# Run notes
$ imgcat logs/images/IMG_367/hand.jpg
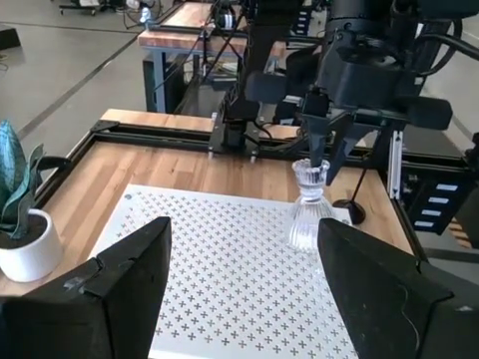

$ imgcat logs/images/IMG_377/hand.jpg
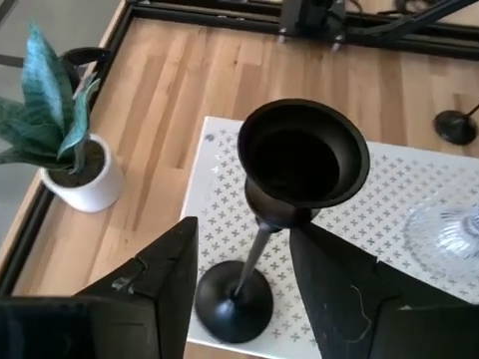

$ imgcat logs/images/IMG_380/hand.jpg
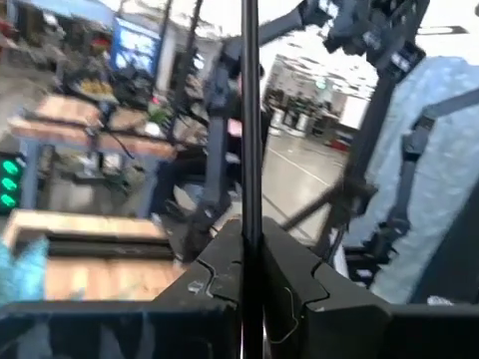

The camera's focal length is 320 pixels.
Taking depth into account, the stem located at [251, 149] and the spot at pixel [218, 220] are sixty-four centimetres apart.
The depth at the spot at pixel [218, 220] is seventy-three centimetres.
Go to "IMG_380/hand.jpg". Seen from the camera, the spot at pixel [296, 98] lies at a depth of four hundred seventy-eight centimetres.
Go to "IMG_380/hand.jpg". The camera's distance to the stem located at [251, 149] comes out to nine centimetres.
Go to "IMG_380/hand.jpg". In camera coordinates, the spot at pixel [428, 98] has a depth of two hundred forty-eight centimetres.
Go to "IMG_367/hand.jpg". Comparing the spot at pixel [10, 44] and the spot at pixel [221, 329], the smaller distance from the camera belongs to the spot at pixel [221, 329].
